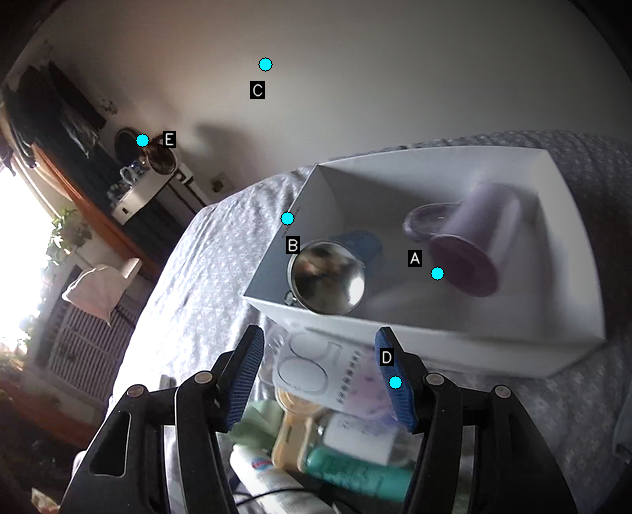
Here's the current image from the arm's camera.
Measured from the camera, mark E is 44.3in away.
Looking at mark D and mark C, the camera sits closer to mark D.
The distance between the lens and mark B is 9.8in.
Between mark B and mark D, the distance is 7.9in.
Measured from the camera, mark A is 9.6in away.
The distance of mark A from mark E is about 69.2in.
